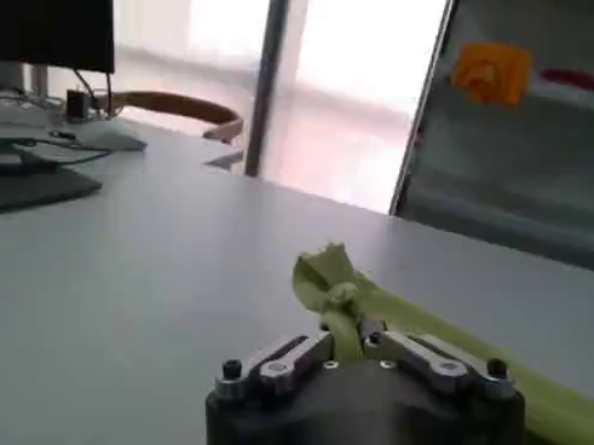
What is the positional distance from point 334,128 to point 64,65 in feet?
3.552

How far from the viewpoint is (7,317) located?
0.888 feet

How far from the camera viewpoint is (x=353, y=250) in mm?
478

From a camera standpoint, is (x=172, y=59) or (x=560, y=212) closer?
(x=560, y=212)

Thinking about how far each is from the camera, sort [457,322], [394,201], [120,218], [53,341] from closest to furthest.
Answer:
[53,341]
[457,322]
[120,218]
[394,201]

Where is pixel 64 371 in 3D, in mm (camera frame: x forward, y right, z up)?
(237, -132, -86)

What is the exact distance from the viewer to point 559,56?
127.5cm

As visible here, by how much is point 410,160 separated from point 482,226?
561mm

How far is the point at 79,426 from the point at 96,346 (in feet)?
0.200

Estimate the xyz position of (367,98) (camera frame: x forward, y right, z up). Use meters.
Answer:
(1.656, 0.295, 0.518)

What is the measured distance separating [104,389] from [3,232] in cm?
22.5

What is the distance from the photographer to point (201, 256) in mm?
394

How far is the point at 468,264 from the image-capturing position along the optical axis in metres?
0.506

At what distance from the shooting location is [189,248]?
1.332ft

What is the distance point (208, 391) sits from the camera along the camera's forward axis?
9.40 inches

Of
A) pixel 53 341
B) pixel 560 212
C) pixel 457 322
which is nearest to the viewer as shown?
pixel 53 341

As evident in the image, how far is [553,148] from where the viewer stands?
1320 mm

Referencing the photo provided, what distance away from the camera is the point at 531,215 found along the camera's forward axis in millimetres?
1133

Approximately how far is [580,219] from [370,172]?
2.656 ft

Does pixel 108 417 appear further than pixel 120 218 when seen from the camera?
No

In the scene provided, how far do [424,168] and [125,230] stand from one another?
4.052 feet

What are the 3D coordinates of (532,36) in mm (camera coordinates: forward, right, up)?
(1282, 794, 626)

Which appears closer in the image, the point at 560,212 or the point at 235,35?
the point at 560,212
